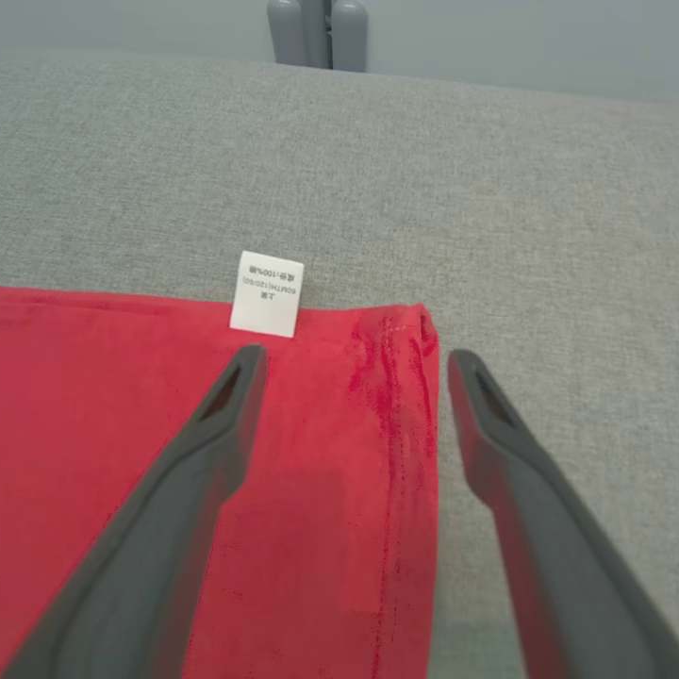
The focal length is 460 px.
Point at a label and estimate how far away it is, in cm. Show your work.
Pixel: (268, 292)
Opposite edges: (235, 289), (299, 299)
Size in the image = sqrt((299 - 235)^2 + (299 - 289)^2) = 65 px
True size ≈ 2.6 cm
Distance = focal length * true size / size in the image = 460 * 2.6 / 65 = 18.4 cm
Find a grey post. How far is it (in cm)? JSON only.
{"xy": [317, 33], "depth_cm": 51.2}
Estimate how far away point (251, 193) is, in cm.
22.4
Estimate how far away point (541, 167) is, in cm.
23.4
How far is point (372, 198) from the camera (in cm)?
22.3
